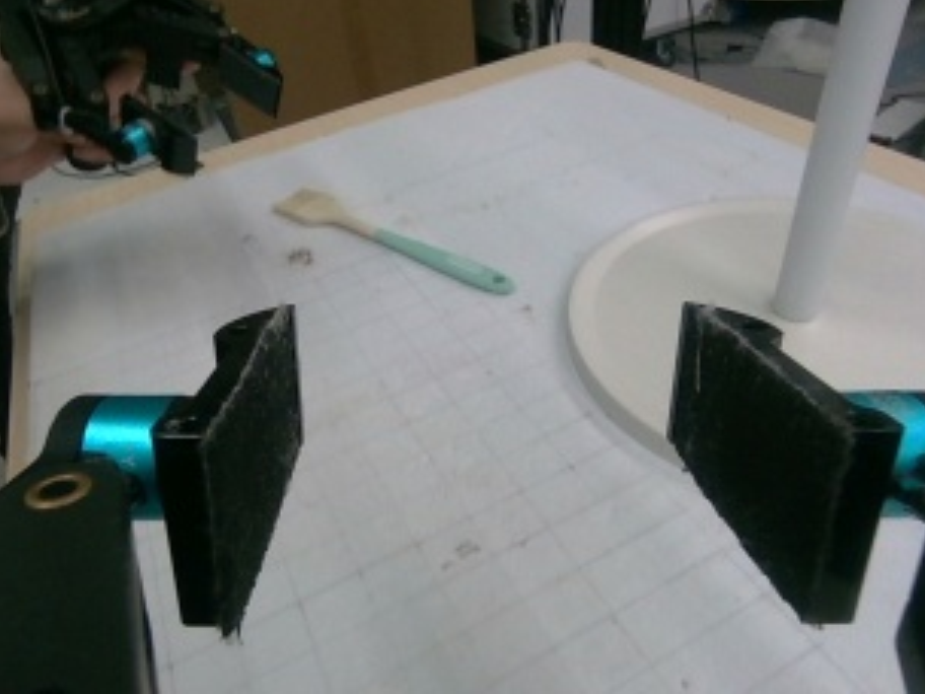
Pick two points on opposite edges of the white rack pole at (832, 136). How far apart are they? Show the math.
Physical size ≈ 1.9 cm
Edge pixels: (814, 131), (866, 146)
Size in the image = √((866 - 814)² + (146 - 131)²) = 54 px
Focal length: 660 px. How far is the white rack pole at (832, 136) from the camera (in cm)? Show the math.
Distance from the camera = focal length · physical size / size in the image = 660 · 1.9 / 54 = 23.2 cm
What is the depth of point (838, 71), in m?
0.239
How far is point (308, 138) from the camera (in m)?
0.626
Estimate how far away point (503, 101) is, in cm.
58.0
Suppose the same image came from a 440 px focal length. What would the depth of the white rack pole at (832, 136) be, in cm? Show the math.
Distance from the camera = focal length · physical size / size in the image = 440 · 1.9 / 54 = 15.5 cm
